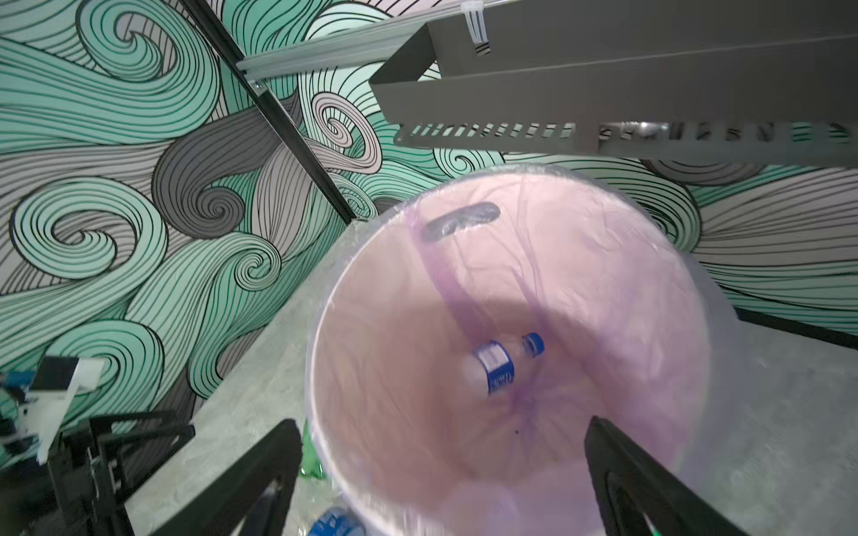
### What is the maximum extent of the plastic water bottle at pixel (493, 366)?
12.2 centimeters

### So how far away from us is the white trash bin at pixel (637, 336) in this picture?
24.9 centimeters

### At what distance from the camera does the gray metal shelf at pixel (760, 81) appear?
14.0 centimeters

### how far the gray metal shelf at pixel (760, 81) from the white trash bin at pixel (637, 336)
17.4 centimeters

